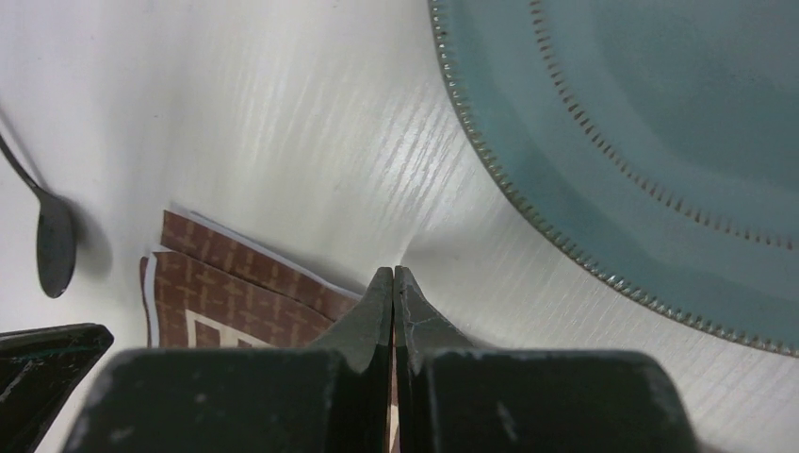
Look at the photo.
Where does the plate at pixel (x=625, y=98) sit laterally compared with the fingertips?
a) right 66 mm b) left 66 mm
a)
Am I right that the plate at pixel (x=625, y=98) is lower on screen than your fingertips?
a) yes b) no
b)
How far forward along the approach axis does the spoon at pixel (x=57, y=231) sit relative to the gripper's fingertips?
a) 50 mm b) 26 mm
a)
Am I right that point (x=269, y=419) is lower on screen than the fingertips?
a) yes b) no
a)
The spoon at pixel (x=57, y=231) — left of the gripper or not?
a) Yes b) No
a)
